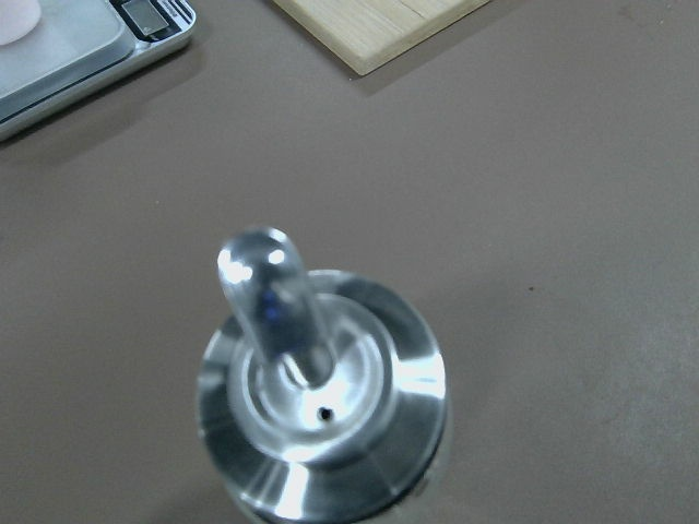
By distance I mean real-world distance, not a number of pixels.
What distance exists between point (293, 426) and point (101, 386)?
23.4 centimetres

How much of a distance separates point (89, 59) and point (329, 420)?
38.7 cm

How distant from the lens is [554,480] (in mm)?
235

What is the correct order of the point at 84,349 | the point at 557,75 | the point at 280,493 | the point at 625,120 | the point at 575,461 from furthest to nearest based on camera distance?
the point at 557,75 → the point at 625,120 → the point at 84,349 → the point at 575,461 → the point at 280,493

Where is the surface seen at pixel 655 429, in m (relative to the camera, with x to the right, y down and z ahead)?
(0.146, 0.081, 0.241)

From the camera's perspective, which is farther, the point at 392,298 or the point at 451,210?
the point at 451,210

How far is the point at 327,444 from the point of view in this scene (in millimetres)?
91

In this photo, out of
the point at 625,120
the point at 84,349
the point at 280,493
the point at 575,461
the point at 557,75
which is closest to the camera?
the point at 280,493

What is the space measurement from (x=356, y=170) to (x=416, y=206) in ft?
0.165

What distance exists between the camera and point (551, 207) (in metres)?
0.308

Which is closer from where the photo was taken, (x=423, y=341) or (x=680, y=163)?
(x=423, y=341)

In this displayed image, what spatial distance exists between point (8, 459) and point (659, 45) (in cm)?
49.5

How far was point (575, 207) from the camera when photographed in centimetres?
30.6

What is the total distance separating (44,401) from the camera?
282mm

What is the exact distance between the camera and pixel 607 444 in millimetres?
240

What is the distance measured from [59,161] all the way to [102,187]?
4.9 cm

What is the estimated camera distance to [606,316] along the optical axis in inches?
10.67

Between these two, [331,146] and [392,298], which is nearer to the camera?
[392,298]

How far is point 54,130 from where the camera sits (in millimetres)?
391

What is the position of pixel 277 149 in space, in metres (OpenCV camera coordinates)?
(-0.051, -0.079, 0.357)

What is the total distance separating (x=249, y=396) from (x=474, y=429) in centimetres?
18.5

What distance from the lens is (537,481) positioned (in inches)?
9.27

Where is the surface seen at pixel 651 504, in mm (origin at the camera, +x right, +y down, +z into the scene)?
(135, 110, 226)
